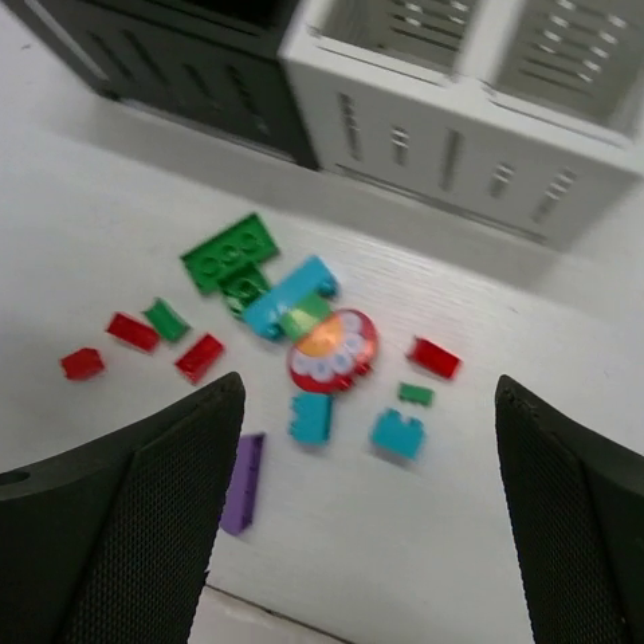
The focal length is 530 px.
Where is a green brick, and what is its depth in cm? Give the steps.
Location: (244, 244)
Edge pixels: (190, 277), (267, 232)
Apparent size = sqrt((267 - 190)**2 + (277 - 232)**2) = 89 px
Physical size ~ 6.3 cm
Depth = focal length * physical size / apparent size = 530 * 6.3 / 89 = 37.5 cm
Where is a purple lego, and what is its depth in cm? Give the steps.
Location: (238, 509)
Edge pixels: (233, 534), (250, 436)
Apparent size = sqrt((250 - 233)**2 + (534 - 436)**2) = 99 px
Physical size ~ 6.1 cm
Depth = focal length * physical size / apparent size = 530 * 6.1 / 99 = 32.7 cm
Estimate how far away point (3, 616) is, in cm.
6.2
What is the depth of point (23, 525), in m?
0.061
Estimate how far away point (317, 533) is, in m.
0.357
